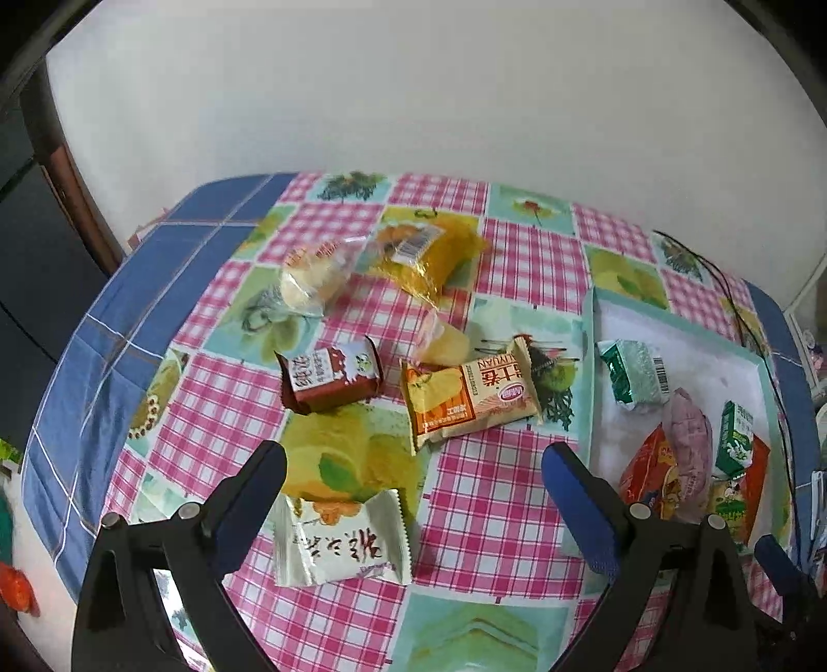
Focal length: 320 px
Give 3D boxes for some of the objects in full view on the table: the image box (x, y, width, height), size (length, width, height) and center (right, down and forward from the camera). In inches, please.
1. white snack package: [272, 490, 140, 97]; [3.5, 2.4, 0.9]; [-1.9, 5.0, 6.4] in
2. yellow snack package: [402, 337, 140, 116]; [3.6, 2.3, 1.5]; [1.6, 1.6, 8.4] in
3. brown snack package: [278, 337, 106, 78]; [2.9, 1.7, 1.1]; [-2.3, 1.3, 9.0] in
4. white snack package: [280, 237, 87, 80]; [4.7, 1.9, 1.9]; [-2.8, -2.6, 11.1] in

